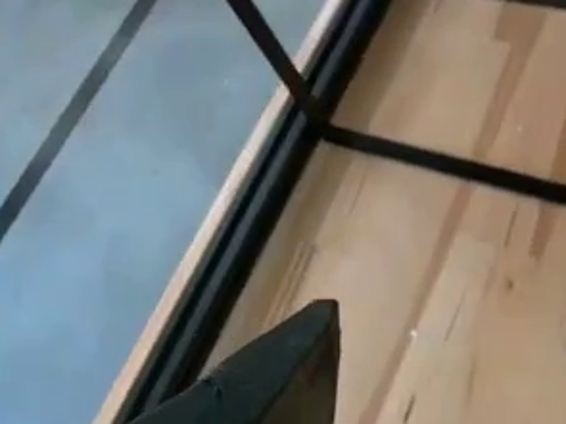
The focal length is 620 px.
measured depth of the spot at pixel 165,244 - 151.6 cm
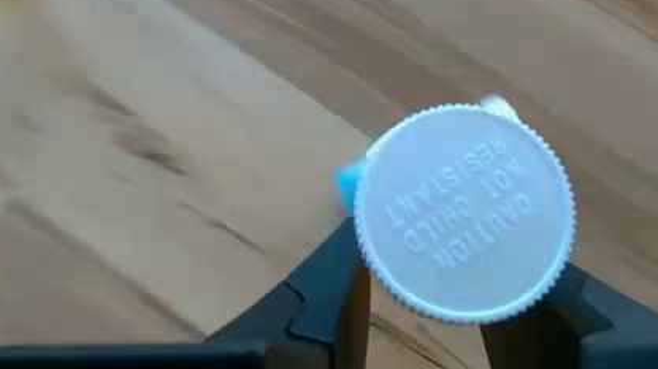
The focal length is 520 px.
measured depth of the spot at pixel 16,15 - 21.5 cm
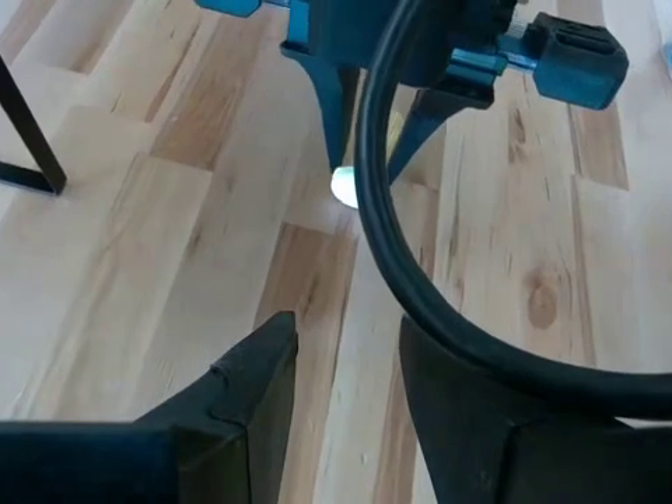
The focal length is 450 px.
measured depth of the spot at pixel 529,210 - 28.8 cm
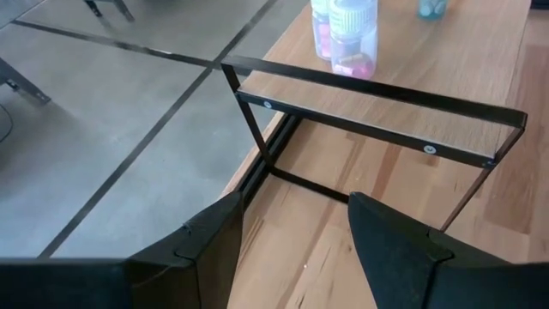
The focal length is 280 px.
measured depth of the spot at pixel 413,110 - 19.3 cm
